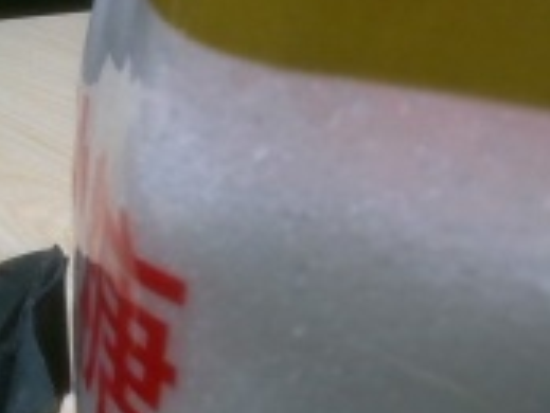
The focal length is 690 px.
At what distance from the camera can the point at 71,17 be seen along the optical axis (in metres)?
0.658

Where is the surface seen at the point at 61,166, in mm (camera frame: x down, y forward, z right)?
(-20, 350, -110)

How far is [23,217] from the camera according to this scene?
0.972 ft

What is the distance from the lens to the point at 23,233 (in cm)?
28.4

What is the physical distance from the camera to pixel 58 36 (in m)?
0.588

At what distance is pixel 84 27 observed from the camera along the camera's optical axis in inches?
24.74

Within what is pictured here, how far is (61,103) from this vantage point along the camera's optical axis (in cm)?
43.9

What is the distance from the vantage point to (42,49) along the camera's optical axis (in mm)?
550

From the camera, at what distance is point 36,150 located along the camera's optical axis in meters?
0.366

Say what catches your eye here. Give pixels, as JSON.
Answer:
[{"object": "bag", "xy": [494, 265]}]
